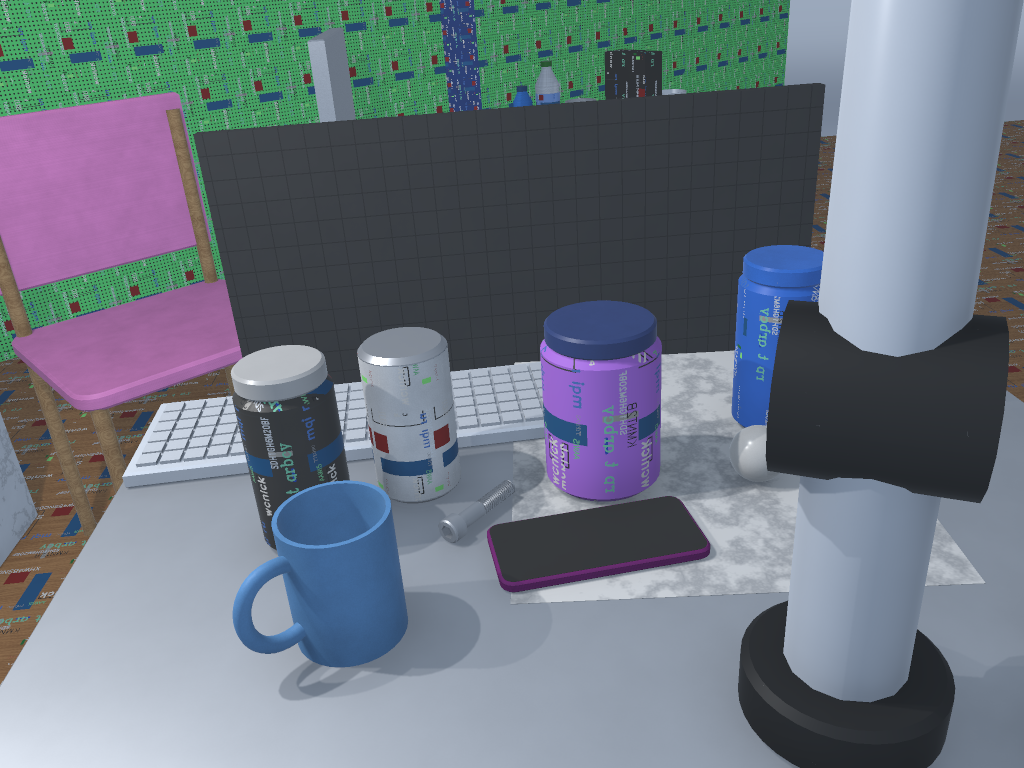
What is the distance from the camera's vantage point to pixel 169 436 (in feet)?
2.45

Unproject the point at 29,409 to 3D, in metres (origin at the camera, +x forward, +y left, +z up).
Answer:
(2.417, 1.357, -0.072)

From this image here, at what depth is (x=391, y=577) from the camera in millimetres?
503

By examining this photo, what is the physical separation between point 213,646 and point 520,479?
10.09 inches

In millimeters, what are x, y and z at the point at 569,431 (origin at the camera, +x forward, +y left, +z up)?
(619, -41, -34)

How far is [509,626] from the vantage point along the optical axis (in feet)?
1.73

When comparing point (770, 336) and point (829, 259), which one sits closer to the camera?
point (829, 259)

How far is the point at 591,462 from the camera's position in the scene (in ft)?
2.04

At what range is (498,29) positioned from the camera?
3718mm

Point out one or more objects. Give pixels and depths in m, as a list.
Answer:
- ball [751,454]: 0.630 m
- can [410,413]: 0.619 m

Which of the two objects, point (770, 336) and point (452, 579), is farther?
point (770, 336)

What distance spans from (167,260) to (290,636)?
2810 millimetres

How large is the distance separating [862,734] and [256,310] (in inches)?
37.05

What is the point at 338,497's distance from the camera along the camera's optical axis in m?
0.53

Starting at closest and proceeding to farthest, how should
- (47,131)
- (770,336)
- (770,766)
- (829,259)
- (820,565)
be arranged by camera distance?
(829,259)
(820,565)
(770,766)
(770,336)
(47,131)

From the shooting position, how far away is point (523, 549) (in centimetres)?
58.2

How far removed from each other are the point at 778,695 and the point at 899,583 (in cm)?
8.5

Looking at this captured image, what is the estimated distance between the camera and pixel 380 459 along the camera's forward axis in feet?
2.12
